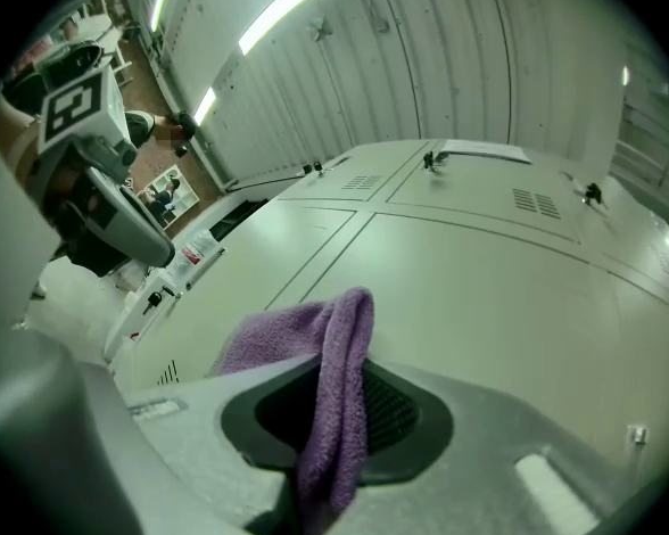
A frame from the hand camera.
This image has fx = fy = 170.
the pale door at [490, 285] depth (from camera) ... 0.109 meters
the cloth at [323, 376] observed depth ... 0.082 meters
3D dist the cloth at [323, 376] to the pale door at [490, 285] ... 0.142 meters
sensor-to-point at [267, 291] distance ... 0.191 meters
